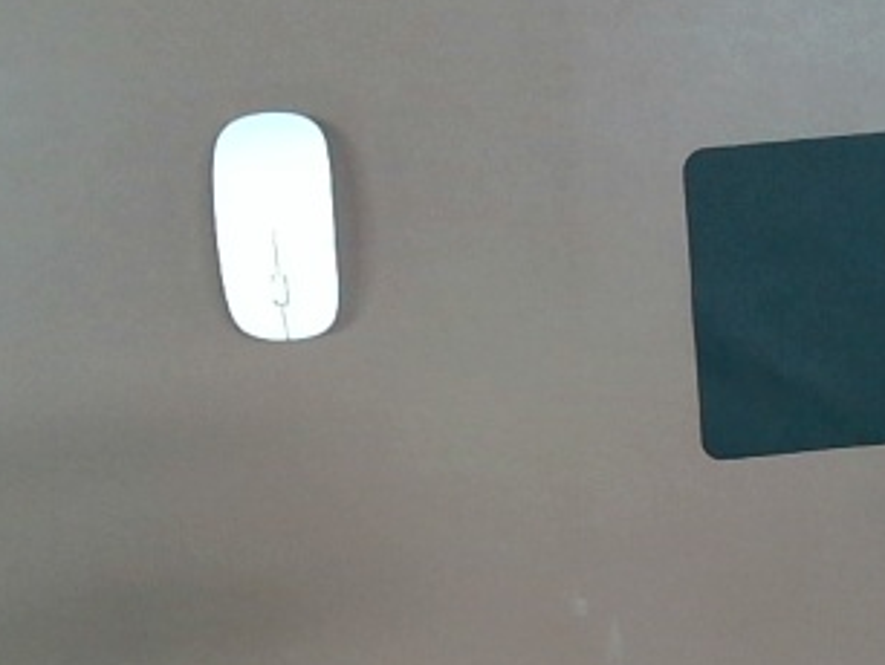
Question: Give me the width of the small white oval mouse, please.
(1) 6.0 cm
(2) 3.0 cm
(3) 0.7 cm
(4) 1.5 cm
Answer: 1

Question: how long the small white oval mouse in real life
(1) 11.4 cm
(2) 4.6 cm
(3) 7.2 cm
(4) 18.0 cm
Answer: 1

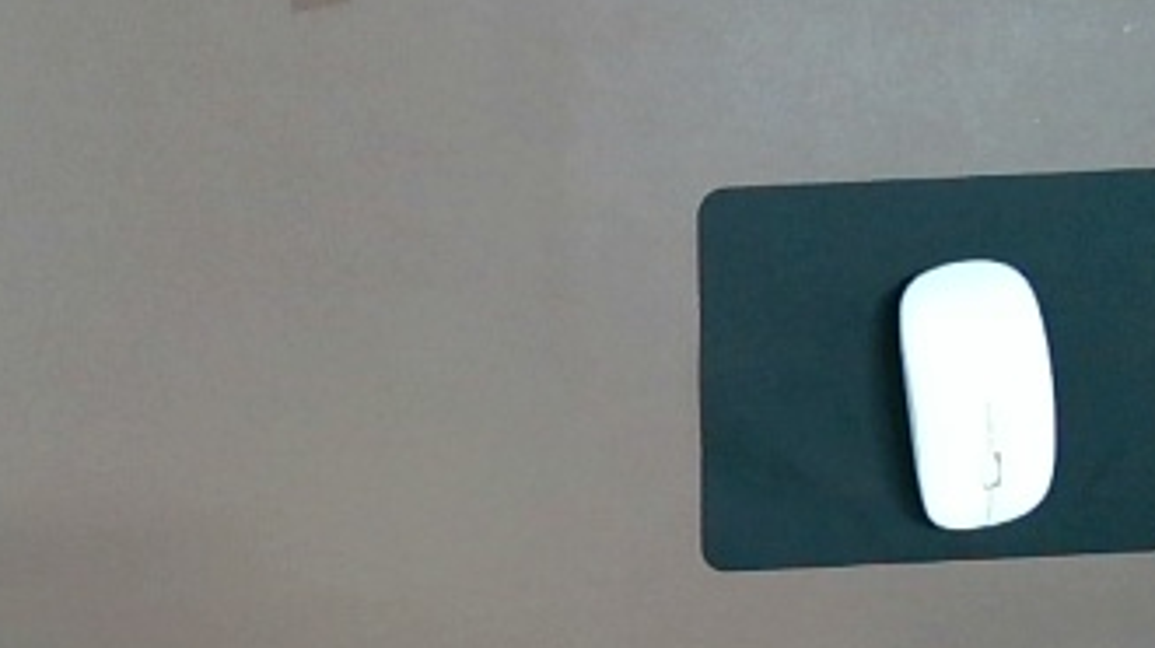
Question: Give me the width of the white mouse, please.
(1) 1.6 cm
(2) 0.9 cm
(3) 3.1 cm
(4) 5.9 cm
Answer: 4

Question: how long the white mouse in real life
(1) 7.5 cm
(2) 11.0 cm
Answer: 2

